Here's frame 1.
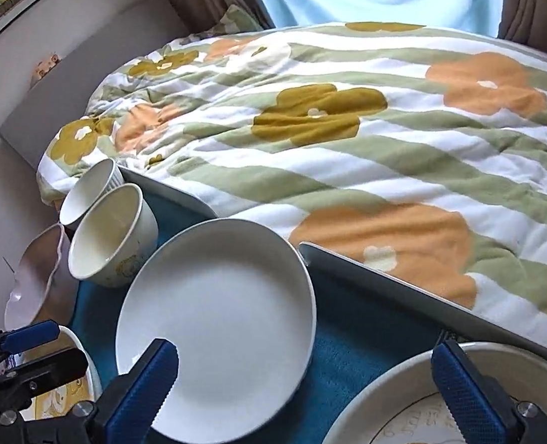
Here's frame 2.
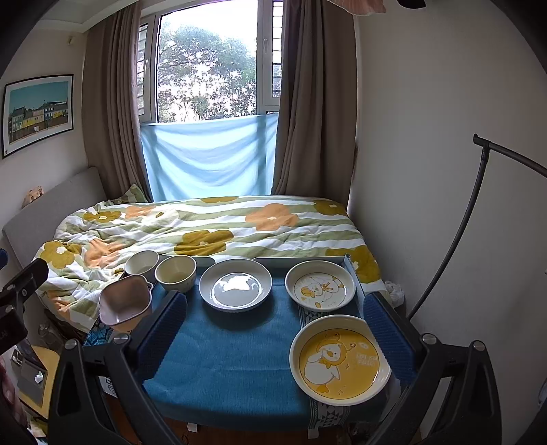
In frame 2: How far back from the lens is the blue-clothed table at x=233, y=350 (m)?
0.369
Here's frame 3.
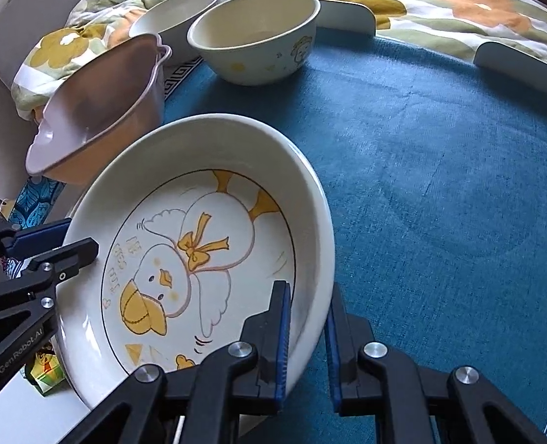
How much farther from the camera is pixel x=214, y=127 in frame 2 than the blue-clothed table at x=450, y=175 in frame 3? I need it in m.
1.269
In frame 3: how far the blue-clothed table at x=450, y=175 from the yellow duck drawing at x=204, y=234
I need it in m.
0.163
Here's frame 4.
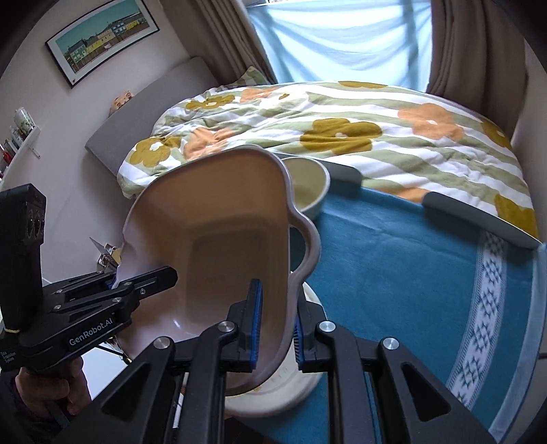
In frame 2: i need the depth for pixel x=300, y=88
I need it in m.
1.137
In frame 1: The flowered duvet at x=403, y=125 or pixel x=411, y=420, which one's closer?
pixel x=411, y=420
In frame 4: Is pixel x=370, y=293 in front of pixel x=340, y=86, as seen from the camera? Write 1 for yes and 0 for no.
1
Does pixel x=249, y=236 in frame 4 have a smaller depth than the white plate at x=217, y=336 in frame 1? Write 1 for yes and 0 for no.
1
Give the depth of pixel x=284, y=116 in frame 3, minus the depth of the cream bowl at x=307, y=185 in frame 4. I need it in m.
-0.086
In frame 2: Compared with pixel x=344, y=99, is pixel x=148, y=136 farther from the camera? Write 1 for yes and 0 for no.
1
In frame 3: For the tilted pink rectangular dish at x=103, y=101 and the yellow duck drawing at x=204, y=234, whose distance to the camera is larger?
tilted pink rectangular dish
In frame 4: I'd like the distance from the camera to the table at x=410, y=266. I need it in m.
0.230
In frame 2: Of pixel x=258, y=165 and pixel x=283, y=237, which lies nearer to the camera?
pixel x=283, y=237
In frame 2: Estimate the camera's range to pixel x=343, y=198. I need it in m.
1.499
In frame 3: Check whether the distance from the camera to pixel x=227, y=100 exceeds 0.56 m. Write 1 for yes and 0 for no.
0
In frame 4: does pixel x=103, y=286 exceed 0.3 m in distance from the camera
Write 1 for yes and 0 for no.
0
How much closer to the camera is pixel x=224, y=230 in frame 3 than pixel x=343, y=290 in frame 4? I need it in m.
0.083
